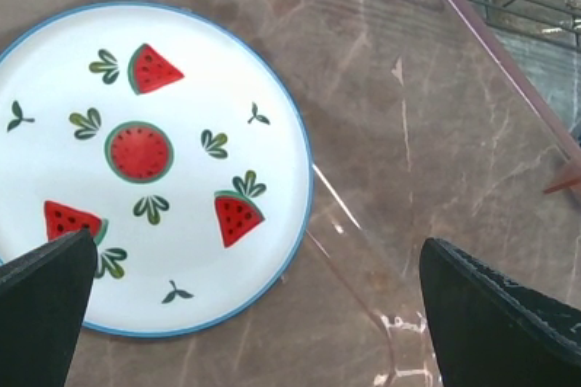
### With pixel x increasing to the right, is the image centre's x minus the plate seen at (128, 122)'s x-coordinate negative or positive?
positive

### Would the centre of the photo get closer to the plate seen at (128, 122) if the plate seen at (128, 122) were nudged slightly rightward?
yes

